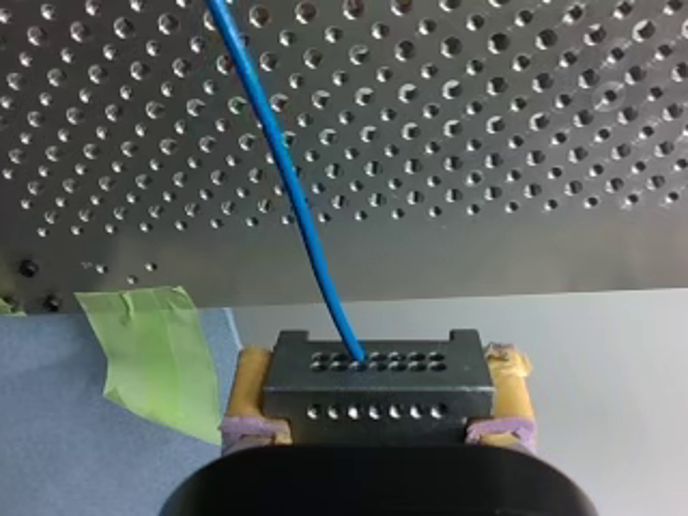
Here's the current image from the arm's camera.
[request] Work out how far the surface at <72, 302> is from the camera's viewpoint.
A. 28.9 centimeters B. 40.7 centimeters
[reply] B.
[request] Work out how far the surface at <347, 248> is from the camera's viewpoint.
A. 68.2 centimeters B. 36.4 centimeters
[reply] B.
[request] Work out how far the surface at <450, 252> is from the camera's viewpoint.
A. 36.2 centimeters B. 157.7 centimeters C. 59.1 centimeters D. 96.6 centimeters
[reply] A.
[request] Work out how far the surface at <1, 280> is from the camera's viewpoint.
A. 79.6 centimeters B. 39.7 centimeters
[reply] B.
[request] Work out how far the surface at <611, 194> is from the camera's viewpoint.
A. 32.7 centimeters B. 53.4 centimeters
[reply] A.
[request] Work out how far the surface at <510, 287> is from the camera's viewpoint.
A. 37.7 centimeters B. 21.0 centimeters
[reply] A.
